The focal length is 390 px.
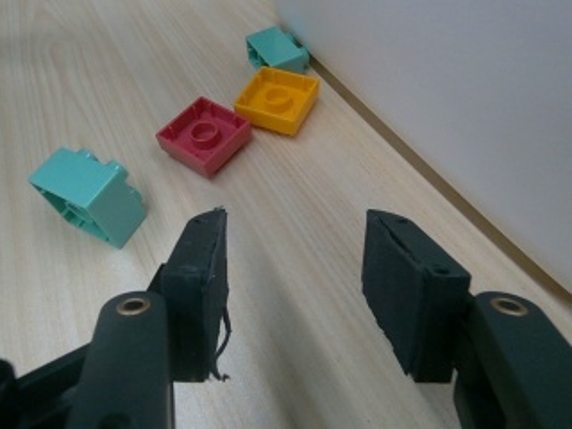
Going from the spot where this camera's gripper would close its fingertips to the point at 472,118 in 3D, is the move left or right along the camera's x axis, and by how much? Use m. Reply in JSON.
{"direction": "right", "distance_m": 0.060}

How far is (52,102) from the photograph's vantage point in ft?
0.697

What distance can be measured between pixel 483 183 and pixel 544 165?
0.086 ft

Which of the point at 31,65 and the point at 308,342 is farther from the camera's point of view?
the point at 31,65

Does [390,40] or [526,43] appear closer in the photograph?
[526,43]

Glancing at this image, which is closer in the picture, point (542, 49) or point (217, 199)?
point (542, 49)

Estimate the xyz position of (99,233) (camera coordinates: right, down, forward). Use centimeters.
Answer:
(-7.9, 0.8, 16.0)

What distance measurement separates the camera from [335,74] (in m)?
0.194

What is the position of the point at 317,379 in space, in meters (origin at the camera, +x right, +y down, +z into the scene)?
(0.010, 0.055, 0.129)

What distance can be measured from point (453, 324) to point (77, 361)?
2.48 inches

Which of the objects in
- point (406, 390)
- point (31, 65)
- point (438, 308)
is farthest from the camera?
point (31, 65)

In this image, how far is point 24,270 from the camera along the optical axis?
154mm

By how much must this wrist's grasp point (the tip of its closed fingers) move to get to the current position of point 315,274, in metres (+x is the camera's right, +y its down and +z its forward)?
(0.009, 0.016, 0.037)

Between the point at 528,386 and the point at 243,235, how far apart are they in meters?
0.123

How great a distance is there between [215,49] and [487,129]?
16.6 cm

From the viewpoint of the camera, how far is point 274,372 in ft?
0.429

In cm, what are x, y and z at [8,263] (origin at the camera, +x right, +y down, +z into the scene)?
(-11.8, 2.1, 15.7)

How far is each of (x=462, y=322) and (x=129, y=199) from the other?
0.423ft

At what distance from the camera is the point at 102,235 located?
15.9cm

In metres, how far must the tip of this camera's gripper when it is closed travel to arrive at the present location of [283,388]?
0.053

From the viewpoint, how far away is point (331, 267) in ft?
0.496

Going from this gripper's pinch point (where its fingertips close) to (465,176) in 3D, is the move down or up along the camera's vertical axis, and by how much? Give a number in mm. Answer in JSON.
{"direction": "up", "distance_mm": 21}

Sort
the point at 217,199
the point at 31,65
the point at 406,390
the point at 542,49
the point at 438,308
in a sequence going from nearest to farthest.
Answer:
the point at 438,308 → the point at 542,49 → the point at 406,390 → the point at 217,199 → the point at 31,65

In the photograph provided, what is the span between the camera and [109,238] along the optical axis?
152 millimetres

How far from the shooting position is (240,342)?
5.37 inches

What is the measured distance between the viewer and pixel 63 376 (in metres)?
0.063

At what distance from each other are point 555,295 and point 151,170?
6.74 inches
